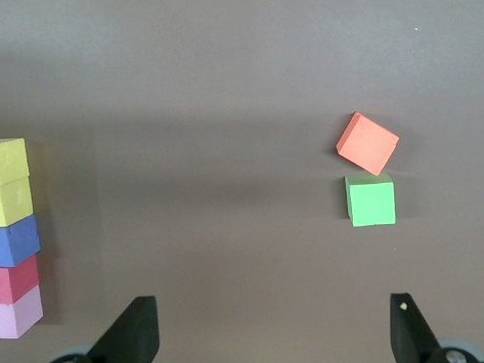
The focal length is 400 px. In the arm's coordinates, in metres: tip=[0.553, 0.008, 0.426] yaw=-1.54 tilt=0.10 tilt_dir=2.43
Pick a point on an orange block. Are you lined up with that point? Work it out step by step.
Orange block: pixel (367, 144)
Spot straight below the gripper: (310, 142)
Error right in the image ≈ 0.077 m
Error up in the image ≈ 0.006 m
Image right, in the arm's axes = (cos(yaw), sin(yaw)) = (cos(-1.54), sin(-1.54)) = (0.031, -1.000)
Image up, in the arm's axes = (-sin(yaw), cos(yaw)) = (1.000, 0.031)
Move = error right × image right + error up × image up = 0.077 × (0.031, -1.000) + 0.006 × (1.000, 0.031) = (0.008, -0.077) m
New position = tip + move = (0.553, 0.008) + (0.008, -0.077) = (0.561, -0.069) m
Distance to move = √(0.008² + (-0.077)²) = 0.077 m
Lined up (within 0.02 m)? 0.077 ≥ 0.02, so no
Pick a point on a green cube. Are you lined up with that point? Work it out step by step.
Green cube: pixel (370, 192)
Spot straight below the gripper: (310, 142)
Error right in the image ≈ 0.082 m
Error up in the image ≈ -0.060 m
Image right, in the arm's axes = (cos(yaw), sin(yaw)) = (cos(-1.54), sin(-1.54)) = (0.031, -1.000)
Image up, in the arm's axes = (-sin(yaw), cos(yaw)) = (1.000, 0.031)
Move = error right × image right + error up × image up = 0.082 × (0.031, -1.000) + (-0.060) × (1.000, 0.031) = (-0.057, -0.084) m
New position = tip + move = (0.553, 0.008) + (-0.057, -0.084) = (0.496, -0.076) m
Distance to move = √((-0.057)² + (-0.084)²) = 0.102 m
Lined up (within 0.02 m)? 0.102 ≥ 0.02, so no
